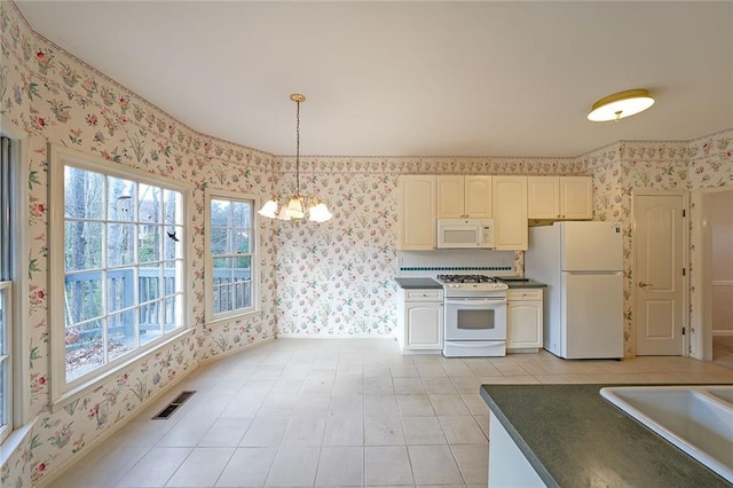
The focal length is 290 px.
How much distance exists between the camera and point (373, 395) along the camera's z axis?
268 centimetres

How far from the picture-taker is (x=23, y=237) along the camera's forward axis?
5.25 feet

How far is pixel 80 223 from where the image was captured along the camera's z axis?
2041 mm

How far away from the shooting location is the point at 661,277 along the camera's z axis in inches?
138

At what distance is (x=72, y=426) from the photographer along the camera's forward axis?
1.87m

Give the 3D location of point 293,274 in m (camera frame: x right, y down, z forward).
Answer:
(-1.03, 0.43, 4.12)

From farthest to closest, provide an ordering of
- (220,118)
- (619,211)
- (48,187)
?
1. (619,211)
2. (220,118)
3. (48,187)

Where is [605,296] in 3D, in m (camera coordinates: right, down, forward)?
(2.77, 0.60, 3.37)

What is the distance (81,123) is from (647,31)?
3.57 meters

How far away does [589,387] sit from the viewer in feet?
3.87

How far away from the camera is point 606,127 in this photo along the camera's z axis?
3061 millimetres

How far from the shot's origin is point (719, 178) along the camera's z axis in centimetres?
324

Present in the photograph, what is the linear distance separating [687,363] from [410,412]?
11.3 ft

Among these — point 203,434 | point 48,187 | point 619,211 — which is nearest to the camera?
point 48,187

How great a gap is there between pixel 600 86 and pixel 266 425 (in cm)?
364

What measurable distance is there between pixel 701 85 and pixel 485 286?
244 cm

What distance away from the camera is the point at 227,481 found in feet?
5.68

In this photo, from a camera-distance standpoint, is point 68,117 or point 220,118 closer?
point 68,117

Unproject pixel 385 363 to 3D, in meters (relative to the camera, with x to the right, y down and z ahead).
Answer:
(0.22, 1.38, 3.36)

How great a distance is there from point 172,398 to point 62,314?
1.25m

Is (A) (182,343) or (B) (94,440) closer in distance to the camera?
(B) (94,440)

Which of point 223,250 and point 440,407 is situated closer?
point 440,407

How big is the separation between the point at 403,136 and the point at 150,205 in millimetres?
2647
